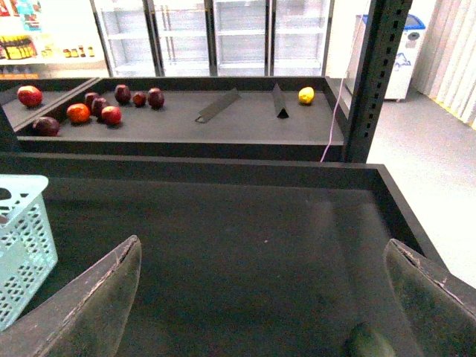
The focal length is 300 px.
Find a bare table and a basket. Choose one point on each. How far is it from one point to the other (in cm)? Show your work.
Bare table: pixel (222, 238), depth ≈ 66.6 cm
Basket: pixel (23, 245), depth ≈ 50.2 cm
Difference across the image ≈ 33.3 cm
Depth difference = 66.6 - 50.2 = 16.4 cm
Straight-line distance = √(difference across the image² + depth difference²) = √(33.3² + 16.4²) = 37.1 cm
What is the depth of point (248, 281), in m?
0.56
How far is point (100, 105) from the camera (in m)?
1.25
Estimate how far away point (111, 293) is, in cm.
7.8
